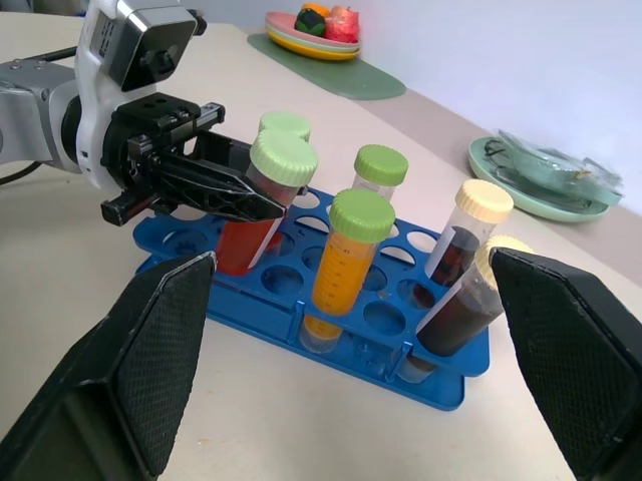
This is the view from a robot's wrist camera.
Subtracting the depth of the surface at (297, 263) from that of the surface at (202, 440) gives -59 mm.
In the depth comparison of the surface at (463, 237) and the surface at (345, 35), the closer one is the surface at (463, 237).
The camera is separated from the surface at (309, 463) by 214 mm.
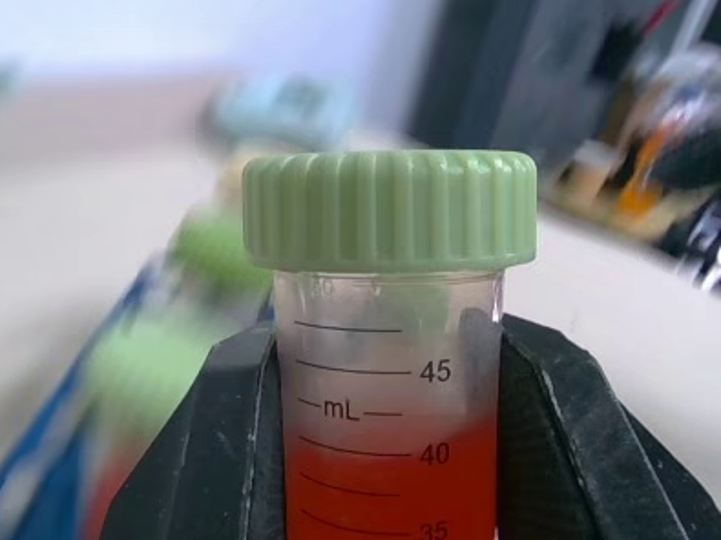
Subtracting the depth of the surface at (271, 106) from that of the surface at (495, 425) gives -586 mm.
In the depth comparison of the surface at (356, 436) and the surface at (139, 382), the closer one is the surface at (356, 436).
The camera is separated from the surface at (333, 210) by 73 mm.
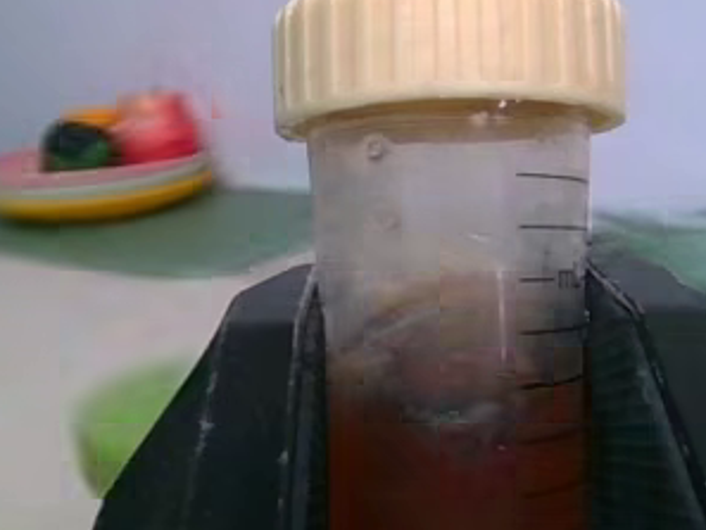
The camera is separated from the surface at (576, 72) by 79 mm.
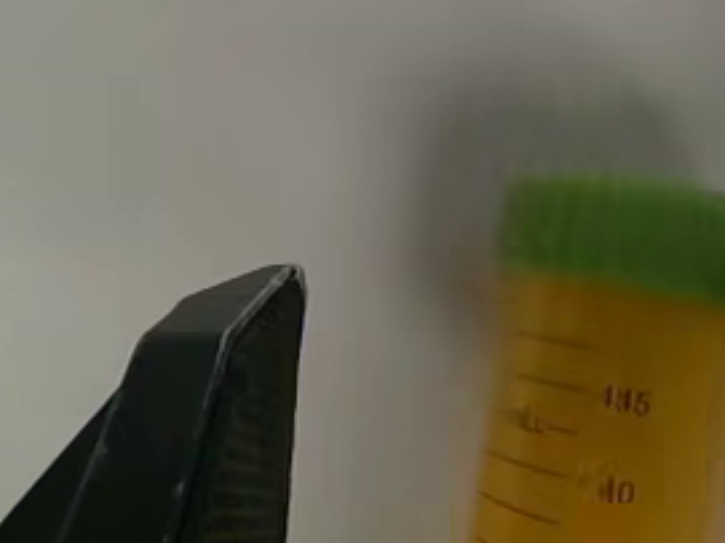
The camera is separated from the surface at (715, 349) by 108 mm.
